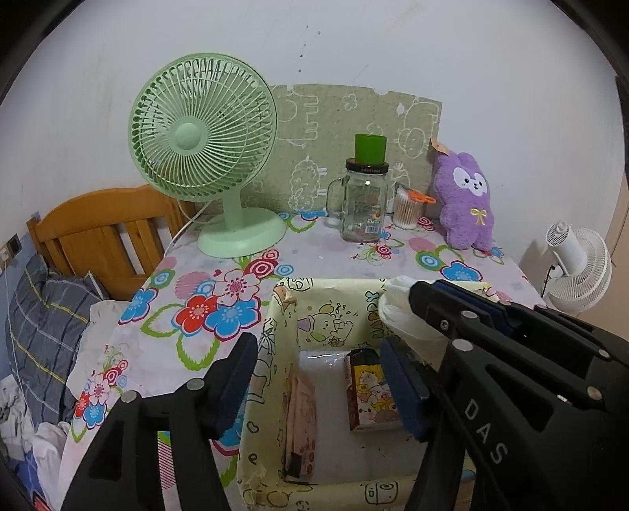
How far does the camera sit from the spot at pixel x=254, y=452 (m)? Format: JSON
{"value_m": 0.090}
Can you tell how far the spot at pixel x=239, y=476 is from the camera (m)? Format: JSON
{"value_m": 0.077}
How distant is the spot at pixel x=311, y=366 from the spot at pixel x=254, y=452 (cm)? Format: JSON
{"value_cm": 13.5}
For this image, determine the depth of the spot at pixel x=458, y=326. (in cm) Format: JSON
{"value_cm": 8.5}
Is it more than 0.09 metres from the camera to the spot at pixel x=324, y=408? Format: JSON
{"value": true}
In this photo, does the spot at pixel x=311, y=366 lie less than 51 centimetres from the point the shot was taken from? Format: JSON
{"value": true}
